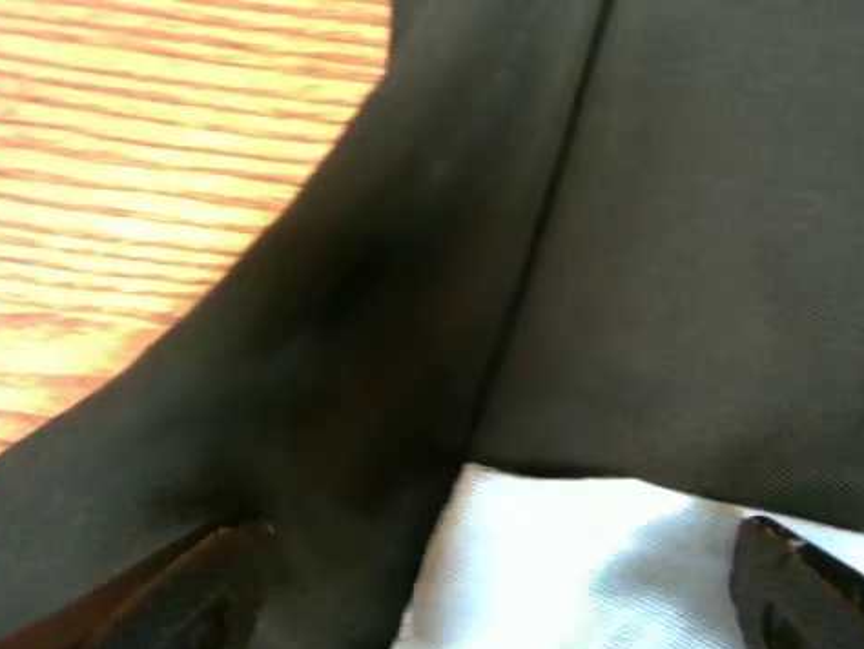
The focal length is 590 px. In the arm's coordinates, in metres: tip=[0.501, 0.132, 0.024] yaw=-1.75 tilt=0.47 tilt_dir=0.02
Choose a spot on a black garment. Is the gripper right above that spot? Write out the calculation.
Black garment: pixel (706, 212)
Where the gripper would land: (507, 507)
Error right in the picture ≈ 0.038 m
Error up in the picture ≈ 0.057 m
Picture right, in the arm's axes = (cos(yaw), sin(yaw)) = (cos(-1.75), sin(-1.75)) = (-0.178, -0.984)
Picture up, in the arm's axes = (-sin(yaw), cos(yaw)) = (0.984, -0.178)
Move = error right · picture right + error up · picture up = 0.038 · (-0.178, -0.984) + 0.057 · (0.984, -0.178) = (0.049, -0.048) m
Target = tip + move = (0.501, 0.132) + (0.049, -0.048) = (0.550, 0.084) m
Length of the move = √(0.049² + (-0.048)²) = 0.069 m
Lined up (within 0.02 m)? 0.069 ≥ 0.02, so no
